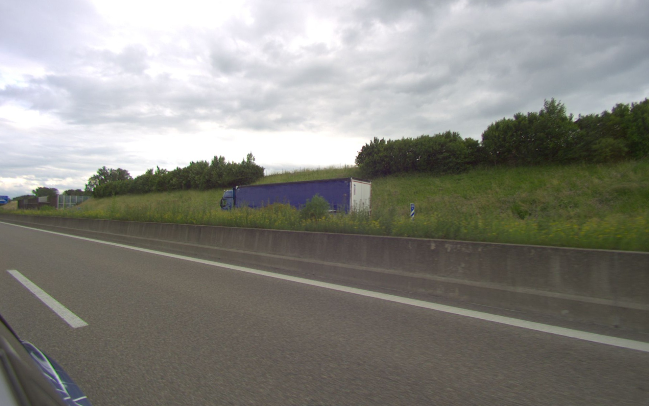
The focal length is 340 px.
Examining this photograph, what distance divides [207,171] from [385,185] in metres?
59.3

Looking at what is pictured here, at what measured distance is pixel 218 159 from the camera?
76602 millimetres

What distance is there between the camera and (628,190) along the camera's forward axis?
26.0 metres

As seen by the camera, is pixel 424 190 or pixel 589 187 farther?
pixel 424 190

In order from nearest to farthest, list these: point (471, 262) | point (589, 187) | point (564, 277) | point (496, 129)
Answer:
point (564, 277)
point (471, 262)
point (589, 187)
point (496, 129)

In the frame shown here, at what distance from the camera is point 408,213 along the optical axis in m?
7.37

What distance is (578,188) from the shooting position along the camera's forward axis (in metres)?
28.6

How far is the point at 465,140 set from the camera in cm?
3983

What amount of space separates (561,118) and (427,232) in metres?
37.0

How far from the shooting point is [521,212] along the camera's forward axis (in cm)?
2785

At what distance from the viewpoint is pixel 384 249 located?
6.31m

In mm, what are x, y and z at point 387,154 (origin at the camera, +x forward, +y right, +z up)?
(46858, 9408, 6441)

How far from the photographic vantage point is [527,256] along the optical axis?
479 cm

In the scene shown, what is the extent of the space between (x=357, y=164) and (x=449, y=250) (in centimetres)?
4620

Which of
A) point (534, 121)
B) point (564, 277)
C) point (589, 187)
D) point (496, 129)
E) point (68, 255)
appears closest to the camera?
point (564, 277)

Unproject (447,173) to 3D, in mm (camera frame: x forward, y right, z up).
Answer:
(41551, 15787, 3448)

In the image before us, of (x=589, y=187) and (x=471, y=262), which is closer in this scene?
(x=471, y=262)

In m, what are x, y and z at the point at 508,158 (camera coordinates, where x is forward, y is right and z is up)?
(36.69, 20.59, 4.60)

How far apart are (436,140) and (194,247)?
3844cm

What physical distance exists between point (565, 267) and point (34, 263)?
1241 centimetres

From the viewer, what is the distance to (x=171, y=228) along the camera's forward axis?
39.6 feet

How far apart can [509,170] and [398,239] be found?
36.6 meters

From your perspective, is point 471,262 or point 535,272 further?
point 471,262
